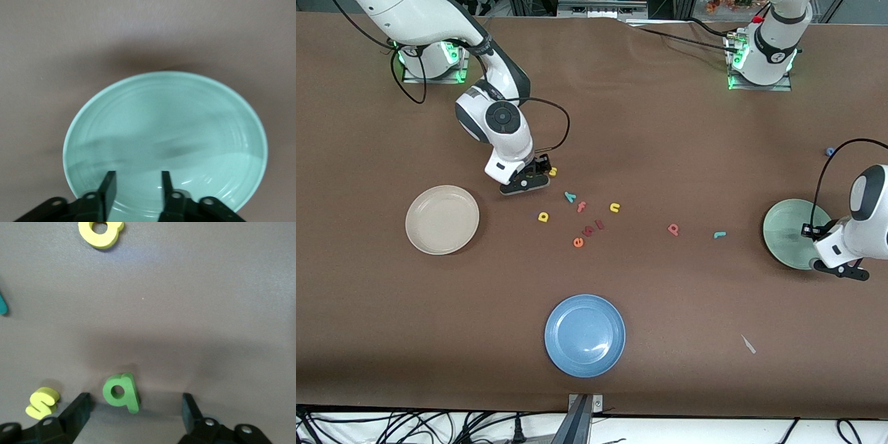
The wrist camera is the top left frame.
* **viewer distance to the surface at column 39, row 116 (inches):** 7.0
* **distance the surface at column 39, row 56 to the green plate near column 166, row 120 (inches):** 5.0
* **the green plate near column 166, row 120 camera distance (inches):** 6.9
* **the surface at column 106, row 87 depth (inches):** 6.6
